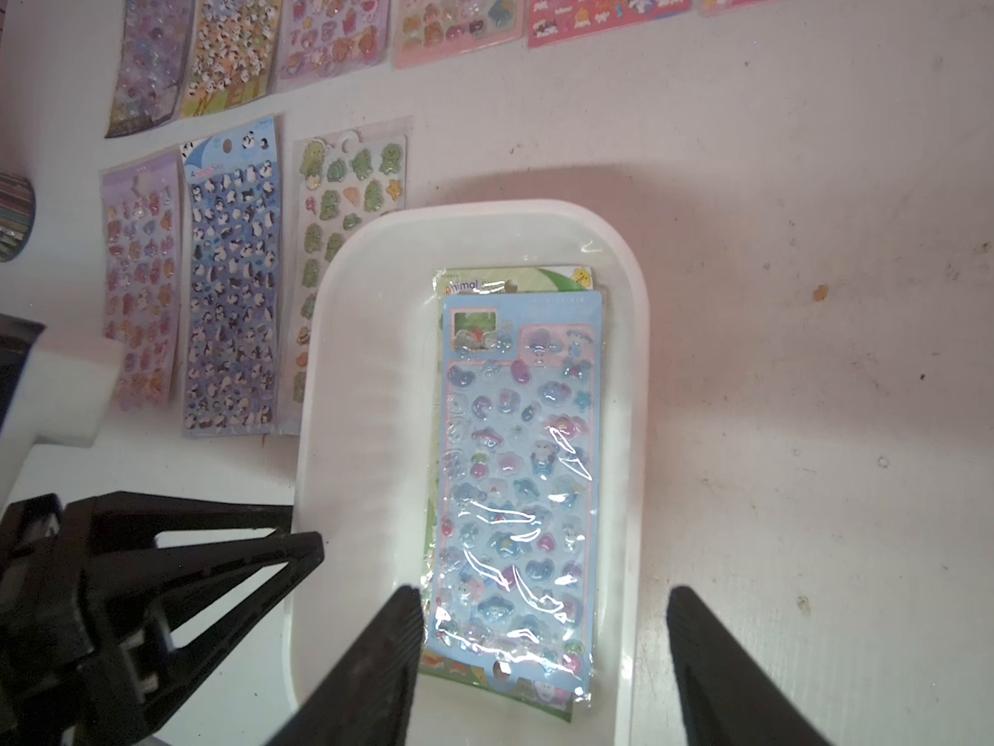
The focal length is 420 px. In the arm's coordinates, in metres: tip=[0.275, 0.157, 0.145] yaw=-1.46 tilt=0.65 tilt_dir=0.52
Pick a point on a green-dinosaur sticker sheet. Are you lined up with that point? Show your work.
Green-dinosaur sticker sheet: at (348, 174)
Spot straight below the gripper: (618, 509)
Error right in the picture ≈ -0.187 m
Error up in the picture ≈ 0.206 m
Picture right, in the arm's axes = (cos(yaw), sin(yaw)) = (cos(-1.46), sin(-1.46)) = (0.111, -0.994)
Picture up, in the arm's axes = (-sin(yaw), cos(yaw)) = (0.994, 0.111)
Move = error right × picture right + error up × picture up = -0.187 × (0.111, -0.994) + 0.206 × (0.994, 0.111) = (0.184, 0.209) m
Goal = tip + move = (0.275, 0.157) + (0.184, 0.209) = (0.459, 0.366) m
Length of the move = √(0.184² + 0.209²) = 0.278 m
Lined up (within 0.02 m)? 0.278 ≥ 0.02, so no
